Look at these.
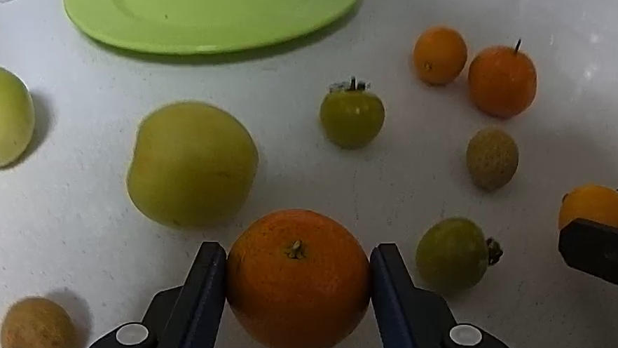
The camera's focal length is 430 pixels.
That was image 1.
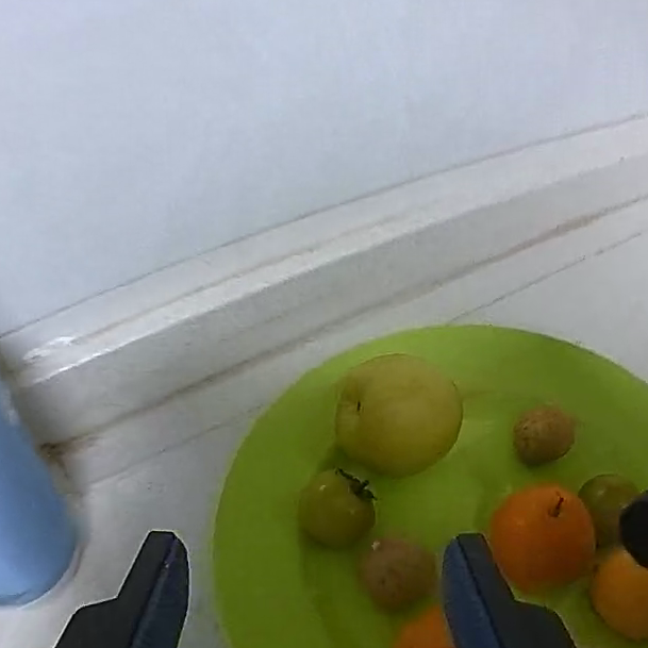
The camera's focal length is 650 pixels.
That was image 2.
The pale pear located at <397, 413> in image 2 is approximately 5 centimeters in width.
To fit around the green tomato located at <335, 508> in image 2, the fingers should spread 3 centimeters.
